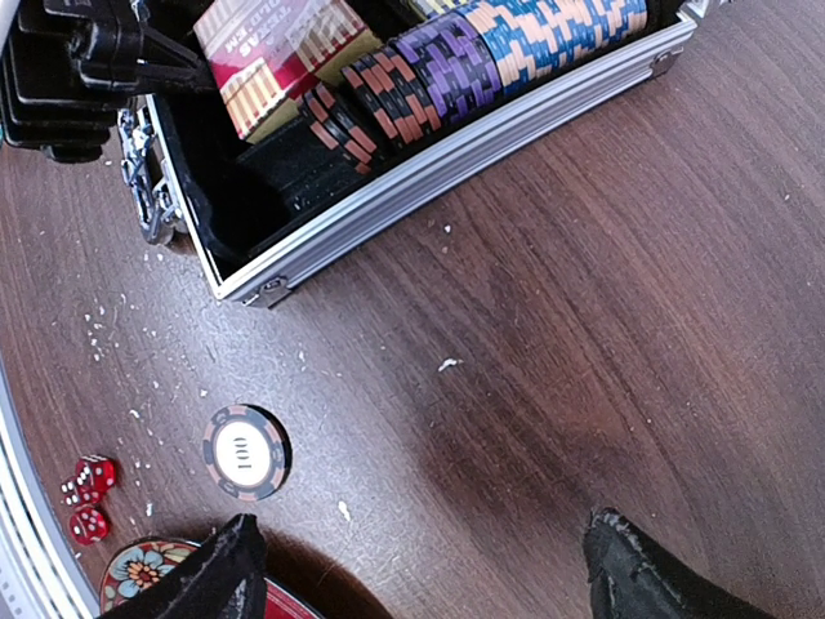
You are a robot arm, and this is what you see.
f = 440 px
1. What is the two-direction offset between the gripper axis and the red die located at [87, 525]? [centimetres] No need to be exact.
left 17 centimetres; down 8 centimetres
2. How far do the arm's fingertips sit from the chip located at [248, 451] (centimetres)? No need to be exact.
about 10 centimetres
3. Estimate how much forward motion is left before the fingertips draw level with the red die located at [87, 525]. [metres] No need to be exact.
about 0.04 metres
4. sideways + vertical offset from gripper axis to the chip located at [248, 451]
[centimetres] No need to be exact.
left 7 centimetres; down 3 centimetres
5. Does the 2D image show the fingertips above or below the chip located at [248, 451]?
below
